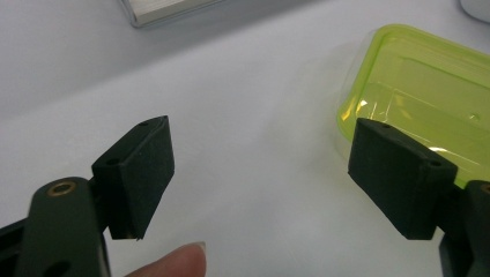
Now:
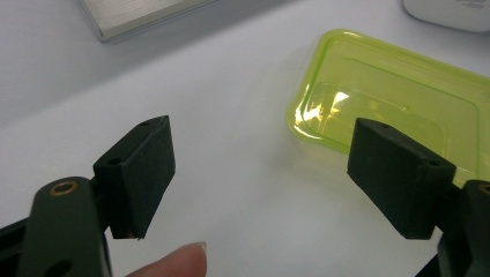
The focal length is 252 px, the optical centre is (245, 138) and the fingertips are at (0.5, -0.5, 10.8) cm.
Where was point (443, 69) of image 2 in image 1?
out of view
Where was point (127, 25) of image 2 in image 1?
[162, 12]
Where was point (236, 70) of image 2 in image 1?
[274, 64]
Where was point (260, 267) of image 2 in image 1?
out of view
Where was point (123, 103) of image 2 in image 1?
[152, 92]
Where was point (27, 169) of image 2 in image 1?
[53, 155]
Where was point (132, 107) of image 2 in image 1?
[161, 97]
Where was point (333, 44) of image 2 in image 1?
[389, 40]
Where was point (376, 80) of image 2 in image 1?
[435, 82]
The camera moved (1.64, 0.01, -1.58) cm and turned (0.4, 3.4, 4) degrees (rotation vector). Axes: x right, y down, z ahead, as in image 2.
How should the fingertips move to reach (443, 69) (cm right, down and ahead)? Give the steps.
Same point in image 1: out of view, so can't triangulate
Depth by eye ≈ 19.7 cm
Right of the camera ≈ 15.7 cm
Down from the camera ≈ -5.5 cm
From the fingertips = (right, down, depth) - fingertips = (15.7, -5.5, 19.7) - (0.5, -0.5, 10.8) = (15.2, -5.0, 8.9) cm
If I closed now, would that point be between the fingertips? no
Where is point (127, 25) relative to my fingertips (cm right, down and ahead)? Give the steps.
Same point in image 1: (162, 12)
Lens distortion: small
With the camera's turn undone = (162, 12) rotated by (-0.4, -3.4, -4) degrees = (137, 18)
Parallax in x = 137 - 127 = 10 px
Pixels from centre = 137 - 245 = -108 px
Depth = (focal length * move right - pixels from centre * move ahead) / parallax = (252 * 1.64 - (-108) * (-1.58)) / 10 = (413.28 - 170.64) / 10 = 242.64 / 10 = 24.3 cm
Right of the camera ≈ -11.4 cm
Down from the camera ≈ -11.0 cm
From the fingertips = (right, down, depth) - fingertips = (-11.4, -11.0, 24.3) - (0.5, -0.5, 10.8) = (-11.9, -10.5, 13.5) cm
If I closed now, would that point be between the fingertips? no
